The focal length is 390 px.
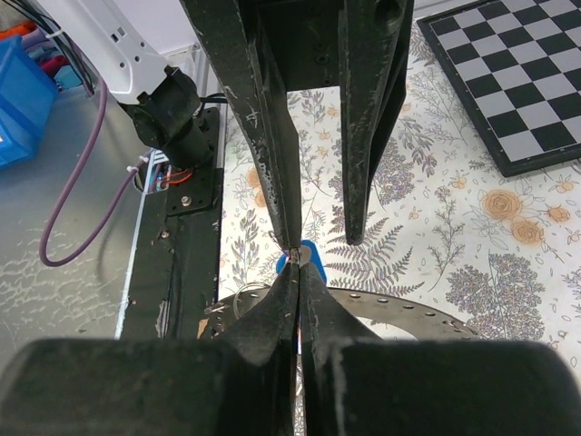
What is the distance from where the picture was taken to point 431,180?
1.531ft

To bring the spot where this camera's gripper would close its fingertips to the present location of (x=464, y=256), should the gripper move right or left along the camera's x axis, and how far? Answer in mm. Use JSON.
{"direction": "right", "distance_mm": 179}

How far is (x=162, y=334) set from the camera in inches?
17.92

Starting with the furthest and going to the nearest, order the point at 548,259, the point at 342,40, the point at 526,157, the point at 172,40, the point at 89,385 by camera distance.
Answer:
the point at 172,40 > the point at 526,157 > the point at 548,259 > the point at 342,40 > the point at 89,385

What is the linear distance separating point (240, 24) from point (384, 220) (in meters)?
0.362

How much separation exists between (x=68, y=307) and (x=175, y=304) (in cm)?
16.0

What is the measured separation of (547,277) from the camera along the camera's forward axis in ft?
1.221

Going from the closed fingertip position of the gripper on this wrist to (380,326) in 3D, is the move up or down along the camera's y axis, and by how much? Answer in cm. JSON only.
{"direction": "down", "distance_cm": 9.0}

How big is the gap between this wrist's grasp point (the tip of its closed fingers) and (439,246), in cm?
31.4

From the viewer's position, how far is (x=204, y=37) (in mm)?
126

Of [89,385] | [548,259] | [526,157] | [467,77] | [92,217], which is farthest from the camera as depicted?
[92,217]

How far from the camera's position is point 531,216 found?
0.408 meters

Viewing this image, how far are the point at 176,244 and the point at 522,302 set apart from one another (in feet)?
1.334

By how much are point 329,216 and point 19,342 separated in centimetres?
43.3

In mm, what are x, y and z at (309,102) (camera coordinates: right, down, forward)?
(29, -176, 599)

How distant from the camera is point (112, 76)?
1.438 feet

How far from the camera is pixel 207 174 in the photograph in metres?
0.565

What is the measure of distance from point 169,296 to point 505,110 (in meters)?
0.465

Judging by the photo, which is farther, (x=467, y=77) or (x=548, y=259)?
(x=467, y=77)

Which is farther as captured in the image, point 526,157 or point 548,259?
point 526,157

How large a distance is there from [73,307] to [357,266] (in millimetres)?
372

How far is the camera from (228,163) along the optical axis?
578 mm

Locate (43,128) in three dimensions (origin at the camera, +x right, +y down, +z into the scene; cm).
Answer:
(-47.2, -17.1, 76.0)

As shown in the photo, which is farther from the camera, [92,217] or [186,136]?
[92,217]

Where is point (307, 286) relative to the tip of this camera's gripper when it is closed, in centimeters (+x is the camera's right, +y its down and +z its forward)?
(0.1, 0.0, -3.4)

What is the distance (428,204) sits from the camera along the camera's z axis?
450 millimetres

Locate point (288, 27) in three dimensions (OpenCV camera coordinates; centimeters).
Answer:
(-0.1, -6.8, 14.1)
